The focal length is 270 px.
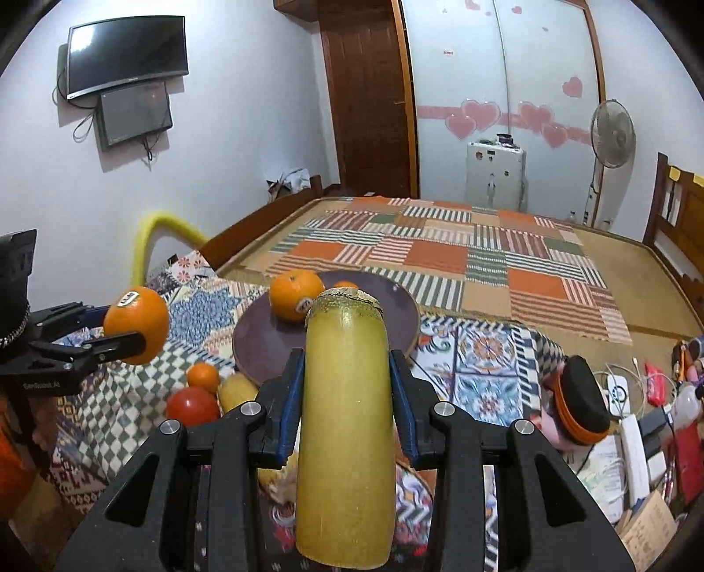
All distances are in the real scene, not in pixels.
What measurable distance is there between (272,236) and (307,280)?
83.6 centimetres

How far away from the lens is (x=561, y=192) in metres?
1.442

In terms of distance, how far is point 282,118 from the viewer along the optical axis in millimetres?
1898

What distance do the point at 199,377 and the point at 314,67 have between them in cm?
305.0

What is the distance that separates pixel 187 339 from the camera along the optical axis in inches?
12.51

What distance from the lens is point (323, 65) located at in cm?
208.6

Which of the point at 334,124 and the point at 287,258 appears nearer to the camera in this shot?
the point at 287,258

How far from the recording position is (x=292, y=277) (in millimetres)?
296

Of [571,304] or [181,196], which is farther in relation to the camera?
[181,196]

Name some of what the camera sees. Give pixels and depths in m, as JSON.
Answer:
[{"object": "tomato", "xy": [192, 407], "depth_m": 0.176}, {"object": "yellow stalk", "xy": [346, 431], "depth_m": 0.082}]

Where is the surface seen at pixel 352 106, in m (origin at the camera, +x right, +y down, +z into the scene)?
(0.092, -1.870, 2.287)

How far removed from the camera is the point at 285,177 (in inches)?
72.98

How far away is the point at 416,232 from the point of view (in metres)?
0.948

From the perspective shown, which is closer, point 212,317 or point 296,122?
point 212,317

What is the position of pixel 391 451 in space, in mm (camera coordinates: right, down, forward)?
(17, 57, 85)

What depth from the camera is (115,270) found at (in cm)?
96.6

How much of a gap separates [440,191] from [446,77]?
0.921m

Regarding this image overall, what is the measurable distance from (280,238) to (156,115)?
0.962 m
